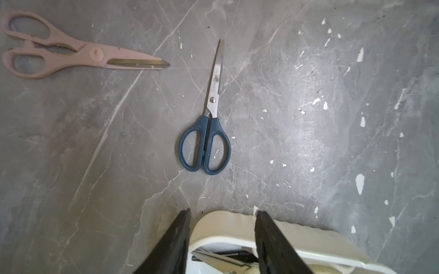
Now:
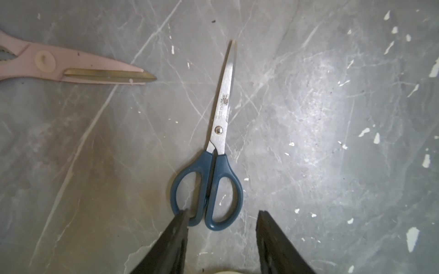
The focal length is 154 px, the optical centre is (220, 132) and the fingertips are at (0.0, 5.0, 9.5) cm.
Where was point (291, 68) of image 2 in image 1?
[262, 57]
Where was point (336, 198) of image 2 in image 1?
[300, 151]
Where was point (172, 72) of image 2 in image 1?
[180, 61]
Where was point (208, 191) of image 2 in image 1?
[205, 144]
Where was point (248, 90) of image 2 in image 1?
[233, 72]
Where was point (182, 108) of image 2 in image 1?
[187, 86]
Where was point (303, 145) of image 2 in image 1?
[273, 111]
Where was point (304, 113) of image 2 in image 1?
[272, 88]
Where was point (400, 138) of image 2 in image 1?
[342, 105]
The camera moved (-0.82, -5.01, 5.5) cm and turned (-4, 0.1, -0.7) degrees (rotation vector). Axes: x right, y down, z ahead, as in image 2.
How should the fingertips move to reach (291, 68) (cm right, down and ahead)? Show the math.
Match in image 1: (262, 57)
Lens distortion: small
With the camera's turn undone = (262, 57) rotated by (4, -0.1, 0.7) degrees = (264, 44)
Disparity in x = 264 - 291 = -27 px
Pixels from centre = 264 - 220 = 44 px
Depth = (focal length × move right - pixels from centre × move ahead) / disparity = (154 × (-0.82) - 44 × 5.5) / (-27) = (-126.28 - 242) / (-27) = -368.28 / (-27) = 13.6 cm
Right of the camera ≈ 6.3 cm
Down from the camera ≈ -5.4 cm
Offset = (right, down, depth) - fingertips = (6.3, -5.4, 13.6) - (0.0, 5.0, 9.5) = (6.3, -10.4, 4.1) cm
Would the fingertips close on that exact spot? no
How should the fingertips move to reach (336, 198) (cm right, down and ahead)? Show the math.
Match in image 1: (300, 151)
Lens distortion: small
With the camera's turn undone = (300, 151) rotated by (4, -0.1, 0.7) degrees = (299, 141)
Disparity in y = 141 - 198 = -57 px
Pixels from centre = 141 - 132 = 9 px
Depth = (focal length × move down - pixels from centre × move ahead) / disparity = (154 × (-5.01) - 9 × 5.5) / (-57) = (-771.54 - 49.5) / (-57) = -821.04 / (-57) = 14.4 cm
Right of the camera ≈ 10.9 cm
Down from the camera ≈ 5.8 cm
Offset = (right, down, depth) - fingertips = (10.9, 5.8, 14.4) - (0.0, 5.0, 9.5) = (10.9, 0.8, 4.9) cm
Would the fingertips close on that exact spot? no
